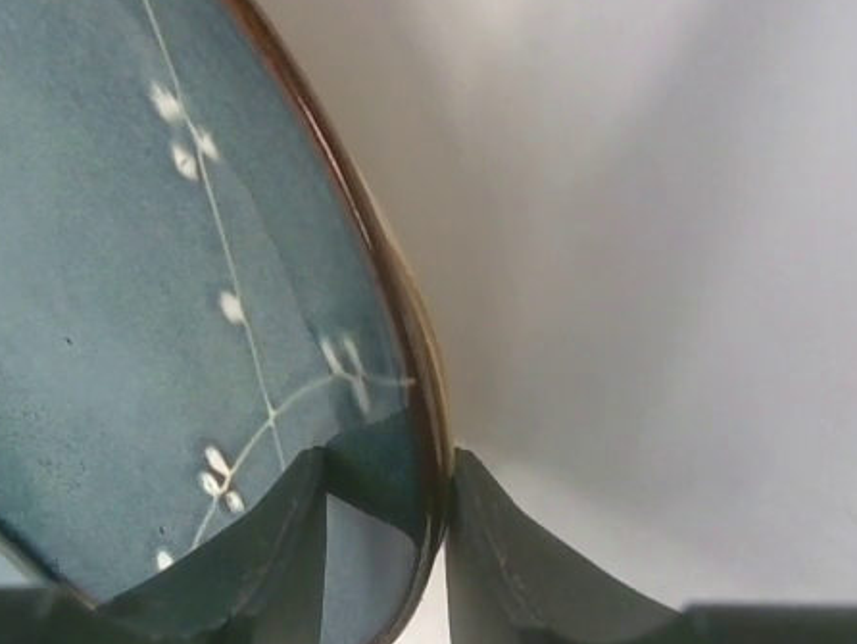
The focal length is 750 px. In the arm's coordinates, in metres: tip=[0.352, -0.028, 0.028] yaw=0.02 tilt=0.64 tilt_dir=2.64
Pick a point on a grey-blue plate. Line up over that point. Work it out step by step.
Grey-blue plate: at (75, 223)
Spot straight below the gripper: (385, 471)
Gap right in the picture ≈ -0.075 m
Gap up in the picture ≈ 0.039 m
Picture right, in the arm's axes = (cos(yaw), sin(yaw)) = (cos(0.02), sin(0.02)) = (1.000, 0.020)
Picture up, in the arm's axes = (-sin(yaw), cos(yaw)) = (-0.020, 1.000)
Move = gap right × picture right + gap up × picture up = -0.075 × (1.000, 0.020) + 0.039 × (-0.020, 1.000) = (-0.076, 0.037) m
Goal = tip + move = (0.352, -0.028) + (-0.076, 0.037) = (0.276, 0.009) m
Length of the move = √((-0.076)² + 0.037²) = 0.085 m
Lined up already (within 0.02 m)? 0.085 ≥ 0.02, so no
